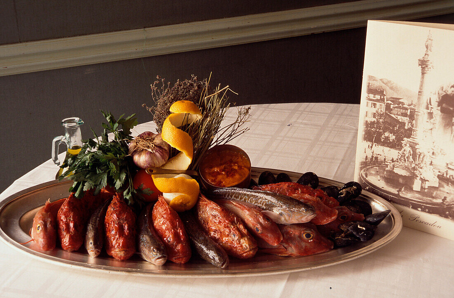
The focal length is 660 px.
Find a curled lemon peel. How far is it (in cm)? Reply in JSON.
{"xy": [182, 143], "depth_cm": 101.0}
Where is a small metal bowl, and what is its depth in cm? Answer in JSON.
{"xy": [216, 152], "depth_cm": 109.4}
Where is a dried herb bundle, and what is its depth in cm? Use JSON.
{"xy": [208, 109], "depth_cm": 109.9}
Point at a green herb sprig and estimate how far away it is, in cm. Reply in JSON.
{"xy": [105, 159], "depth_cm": 100.8}
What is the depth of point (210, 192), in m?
1.040
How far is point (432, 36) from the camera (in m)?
0.954
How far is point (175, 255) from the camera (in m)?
0.938
